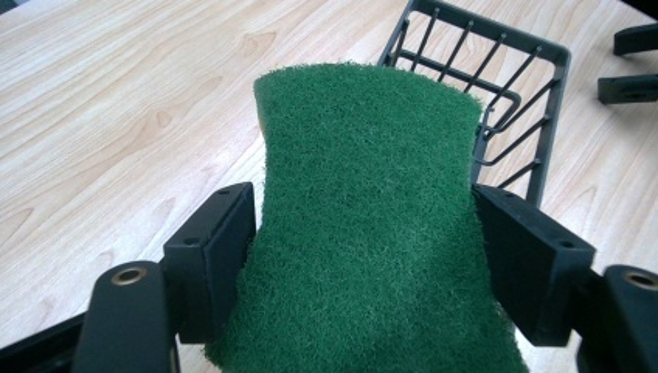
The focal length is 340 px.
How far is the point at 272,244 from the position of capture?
7.5 centimetres

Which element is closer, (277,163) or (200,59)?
(277,163)

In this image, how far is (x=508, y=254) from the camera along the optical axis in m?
0.08

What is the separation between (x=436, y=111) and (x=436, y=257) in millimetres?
38

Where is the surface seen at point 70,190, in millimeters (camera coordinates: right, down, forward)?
(-182, 2, 235)

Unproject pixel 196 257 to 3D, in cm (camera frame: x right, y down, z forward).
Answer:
(-2.6, 1.4, 6.5)

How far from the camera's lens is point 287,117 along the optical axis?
0.09 m

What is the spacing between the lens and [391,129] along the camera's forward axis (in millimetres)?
85

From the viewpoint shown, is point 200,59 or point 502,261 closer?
point 502,261

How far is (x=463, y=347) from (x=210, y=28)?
1.041ft

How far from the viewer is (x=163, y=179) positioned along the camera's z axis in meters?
0.24

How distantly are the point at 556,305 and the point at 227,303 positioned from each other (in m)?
0.07

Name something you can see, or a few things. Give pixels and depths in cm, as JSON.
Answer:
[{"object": "green scouring sponge", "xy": [365, 226], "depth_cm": 7.6}]

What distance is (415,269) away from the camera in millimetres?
74

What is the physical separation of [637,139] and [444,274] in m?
0.33

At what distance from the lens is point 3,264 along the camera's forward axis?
21.3 centimetres

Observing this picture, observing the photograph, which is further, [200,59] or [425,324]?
[200,59]

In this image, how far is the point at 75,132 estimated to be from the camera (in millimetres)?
252
